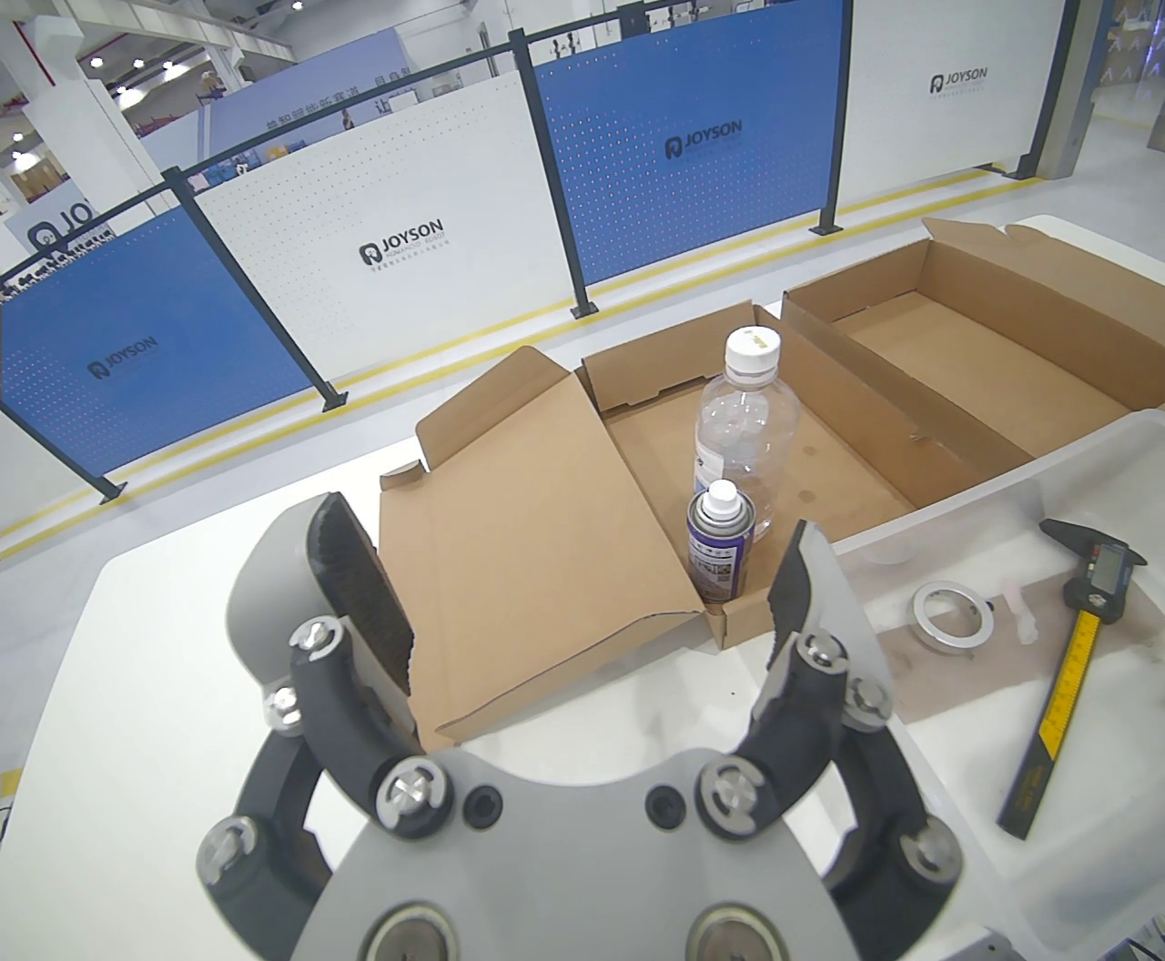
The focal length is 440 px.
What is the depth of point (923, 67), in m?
1.88
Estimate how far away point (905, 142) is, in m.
2.15
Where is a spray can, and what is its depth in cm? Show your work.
Location: (718, 541)
Edge pixels: (688, 536), (751, 547)
Span in pixels = sqrt((751 - 688)^2 + (547 - 536)^2) = 64 px
Real span: about 4.2 cm
Depth = focal length * real span / span in pixels = 440 * 4.2 / 64 = 28.9 cm
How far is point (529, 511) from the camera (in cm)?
39.9
